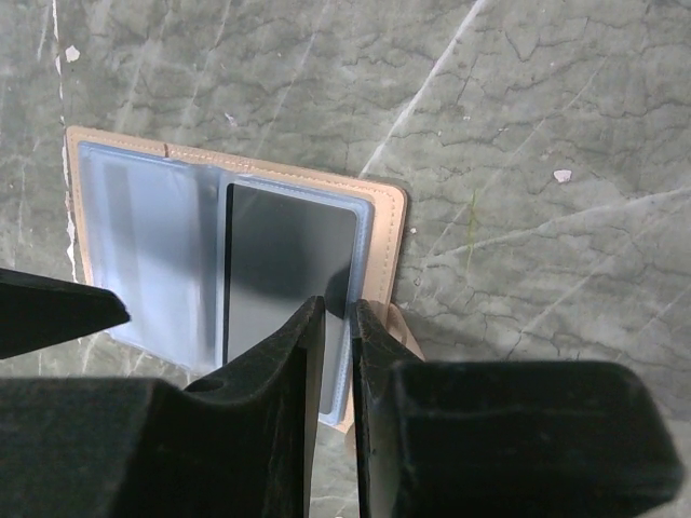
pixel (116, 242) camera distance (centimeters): 19.2
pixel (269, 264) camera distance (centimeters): 16.5
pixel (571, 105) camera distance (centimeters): 11.6
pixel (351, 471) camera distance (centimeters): 18.6
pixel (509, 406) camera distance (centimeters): 3.3
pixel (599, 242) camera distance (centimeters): 12.3
